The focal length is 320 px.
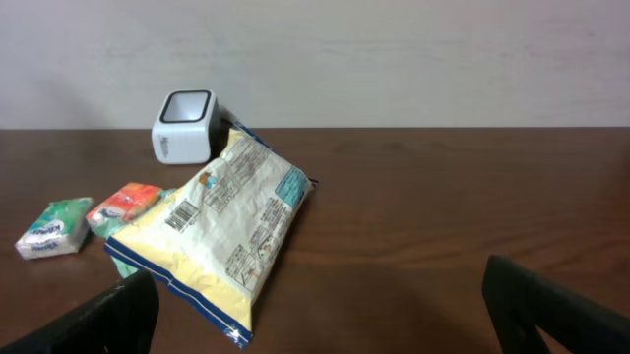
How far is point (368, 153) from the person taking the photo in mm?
519

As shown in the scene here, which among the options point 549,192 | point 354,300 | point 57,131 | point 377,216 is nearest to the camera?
point 354,300

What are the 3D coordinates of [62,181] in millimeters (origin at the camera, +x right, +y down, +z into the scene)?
(-375, 9, 475)

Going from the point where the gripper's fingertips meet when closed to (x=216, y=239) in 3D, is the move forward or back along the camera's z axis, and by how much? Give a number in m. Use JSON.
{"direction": "forward", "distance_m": 0.167}

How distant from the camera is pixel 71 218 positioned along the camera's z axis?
1.144ft

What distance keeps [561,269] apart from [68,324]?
1.242ft

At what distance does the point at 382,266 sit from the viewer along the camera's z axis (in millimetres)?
314

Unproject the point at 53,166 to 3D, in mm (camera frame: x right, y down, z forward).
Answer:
(-422, -15, 516)

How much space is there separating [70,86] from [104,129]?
96 mm

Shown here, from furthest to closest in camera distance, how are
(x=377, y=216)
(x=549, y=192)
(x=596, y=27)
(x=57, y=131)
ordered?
(x=57, y=131) > (x=596, y=27) > (x=549, y=192) > (x=377, y=216)

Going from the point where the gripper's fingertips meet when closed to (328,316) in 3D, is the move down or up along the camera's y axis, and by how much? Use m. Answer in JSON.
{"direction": "down", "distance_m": 0.085}

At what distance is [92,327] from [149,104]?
63.3 centimetres

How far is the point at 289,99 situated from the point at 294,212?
300 millimetres

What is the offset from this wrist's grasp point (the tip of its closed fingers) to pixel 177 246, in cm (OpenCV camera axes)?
(-10.3, 2.0, 15.1)

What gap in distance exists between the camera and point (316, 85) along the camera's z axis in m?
0.57

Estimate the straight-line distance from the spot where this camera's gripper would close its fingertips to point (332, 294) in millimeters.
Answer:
208

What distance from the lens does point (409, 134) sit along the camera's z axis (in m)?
0.58

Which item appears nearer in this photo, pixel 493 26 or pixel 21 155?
pixel 493 26

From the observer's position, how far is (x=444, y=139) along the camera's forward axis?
21.88 inches

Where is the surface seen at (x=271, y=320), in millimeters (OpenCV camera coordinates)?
(-35, 123, 270)

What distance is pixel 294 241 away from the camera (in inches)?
13.78

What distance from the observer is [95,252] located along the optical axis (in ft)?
1.13

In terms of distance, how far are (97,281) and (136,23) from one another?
17.24 inches

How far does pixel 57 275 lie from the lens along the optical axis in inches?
12.55

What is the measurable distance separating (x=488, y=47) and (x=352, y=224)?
15.28 inches

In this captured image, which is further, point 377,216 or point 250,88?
point 250,88

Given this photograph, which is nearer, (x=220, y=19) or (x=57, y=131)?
(x=220, y=19)
